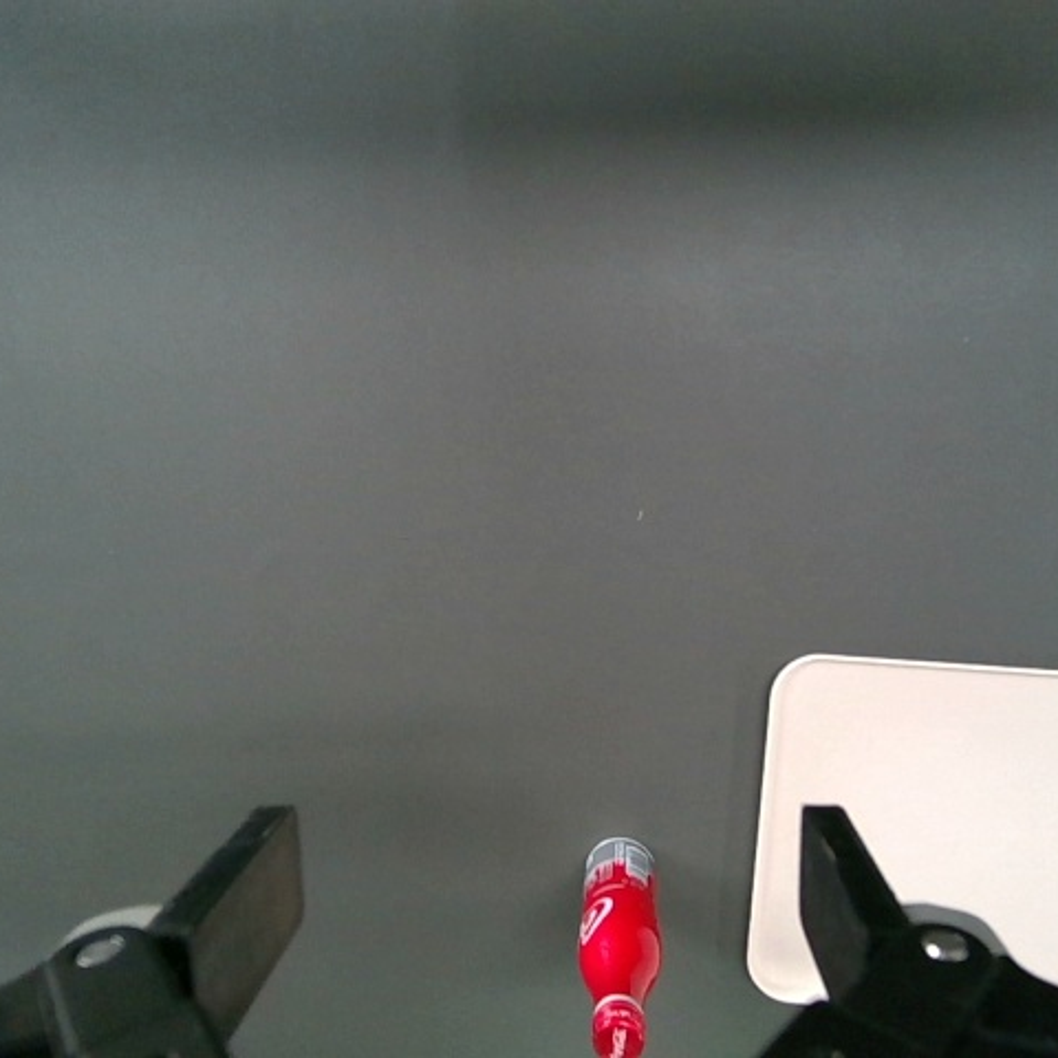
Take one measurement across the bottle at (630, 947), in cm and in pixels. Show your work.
Actual size ~ 5.1 cm
Edges: (578, 947), (660, 947)
Apparent size = 660 - 578 = 82 px
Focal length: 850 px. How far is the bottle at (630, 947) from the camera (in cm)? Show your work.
Distance = focal length * actual size / apparent size = 850 * 5.1 / 82 = 52.9 cm
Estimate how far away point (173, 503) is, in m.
0.61
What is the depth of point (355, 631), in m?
0.62
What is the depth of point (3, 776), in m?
0.63
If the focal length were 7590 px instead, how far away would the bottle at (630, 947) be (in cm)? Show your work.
Distance = focal length * actual size / apparent size = 7590 * 5.1 / 82 = 472.1 cm
